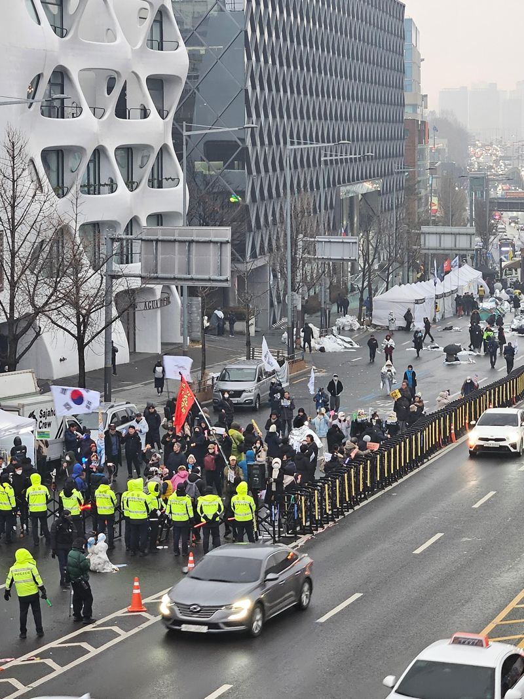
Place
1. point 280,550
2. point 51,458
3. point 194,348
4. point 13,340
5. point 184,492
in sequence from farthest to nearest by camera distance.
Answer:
point 194,348, point 13,340, point 51,458, point 184,492, point 280,550

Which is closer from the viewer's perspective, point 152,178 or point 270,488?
point 270,488

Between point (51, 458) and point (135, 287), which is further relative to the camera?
point (135, 287)

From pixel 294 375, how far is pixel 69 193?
1168 centimetres

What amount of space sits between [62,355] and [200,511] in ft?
92.6

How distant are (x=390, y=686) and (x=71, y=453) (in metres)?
17.6

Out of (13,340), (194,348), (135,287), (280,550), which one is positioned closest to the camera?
(280,550)

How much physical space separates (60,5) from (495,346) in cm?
2234

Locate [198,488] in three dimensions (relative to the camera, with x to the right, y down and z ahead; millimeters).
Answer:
(-1228, 2699, 25688)

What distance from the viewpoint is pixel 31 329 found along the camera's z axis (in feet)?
168

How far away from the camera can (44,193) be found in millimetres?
43562

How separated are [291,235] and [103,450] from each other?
146ft

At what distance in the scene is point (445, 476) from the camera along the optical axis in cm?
3325

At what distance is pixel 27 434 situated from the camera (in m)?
30.7

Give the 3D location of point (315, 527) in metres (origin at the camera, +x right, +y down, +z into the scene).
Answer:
(1.11, 3.68, 27.41)

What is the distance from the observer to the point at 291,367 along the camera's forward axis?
5478 centimetres

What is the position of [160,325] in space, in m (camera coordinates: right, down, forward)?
(-4.66, -1.08, 60.47)

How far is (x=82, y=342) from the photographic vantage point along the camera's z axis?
133 feet

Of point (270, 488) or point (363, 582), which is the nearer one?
point (363, 582)

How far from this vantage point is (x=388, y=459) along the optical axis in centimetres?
3228

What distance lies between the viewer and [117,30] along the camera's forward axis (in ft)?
181

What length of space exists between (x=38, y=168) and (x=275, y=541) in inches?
1075

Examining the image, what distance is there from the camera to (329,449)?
110ft
